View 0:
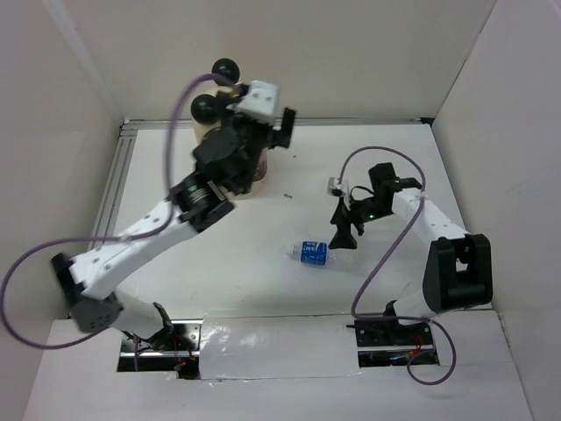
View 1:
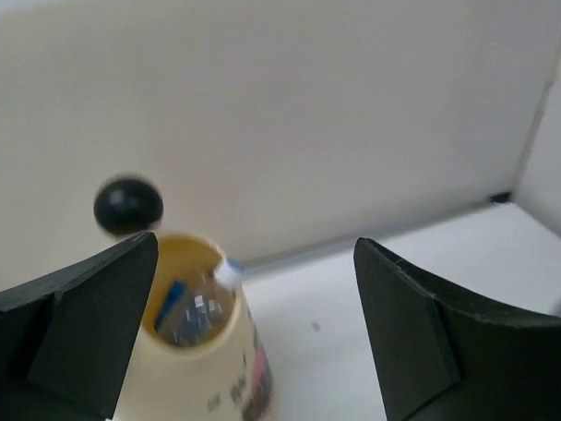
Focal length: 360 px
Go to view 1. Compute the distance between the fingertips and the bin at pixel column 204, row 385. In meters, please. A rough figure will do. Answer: The fingertips are 0.27 metres from the bin at pixel column 204, row 385.
